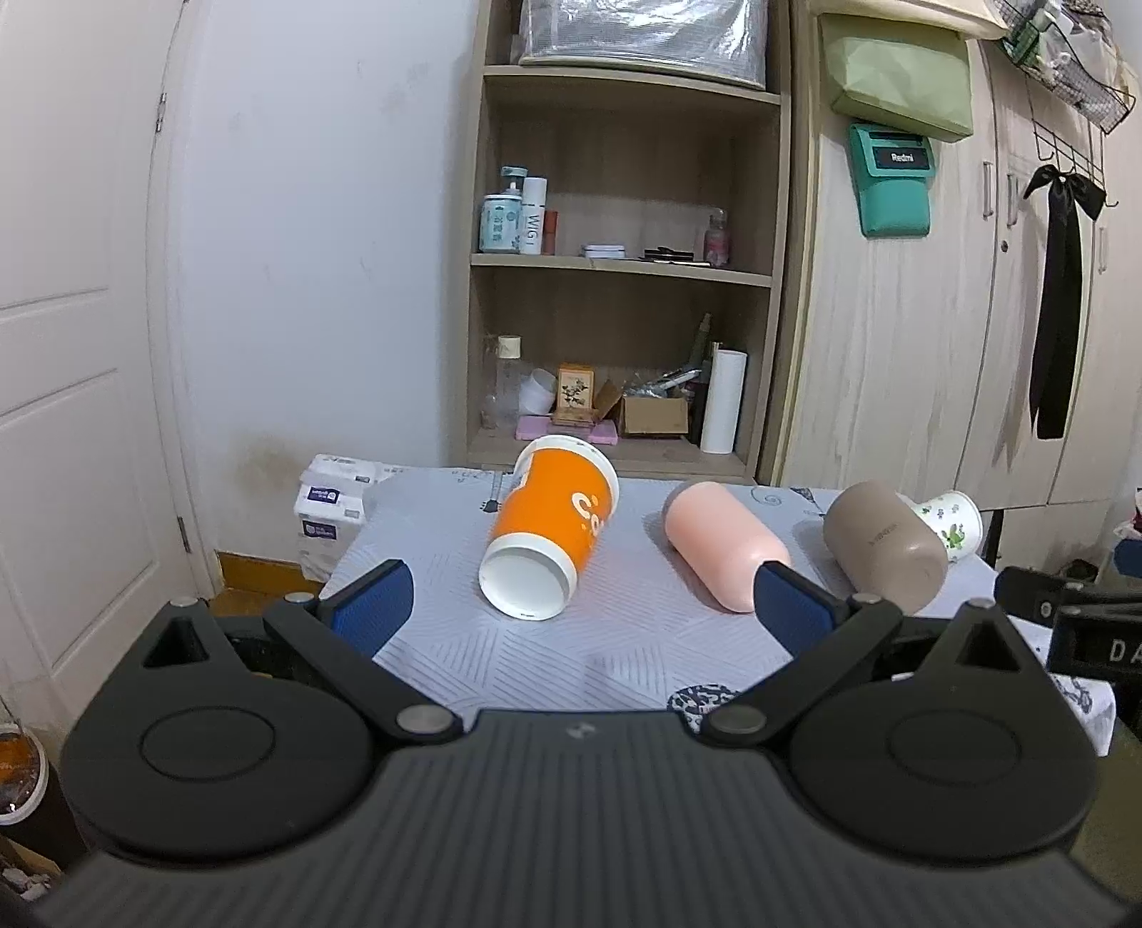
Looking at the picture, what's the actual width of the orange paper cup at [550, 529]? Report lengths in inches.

~2.7 in

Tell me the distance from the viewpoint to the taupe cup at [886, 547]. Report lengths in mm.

~320 mm

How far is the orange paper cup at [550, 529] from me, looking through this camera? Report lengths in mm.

~323 mm

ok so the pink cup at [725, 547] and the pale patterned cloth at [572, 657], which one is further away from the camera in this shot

The pink cup

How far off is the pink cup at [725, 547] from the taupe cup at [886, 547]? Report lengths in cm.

~11.8 cm

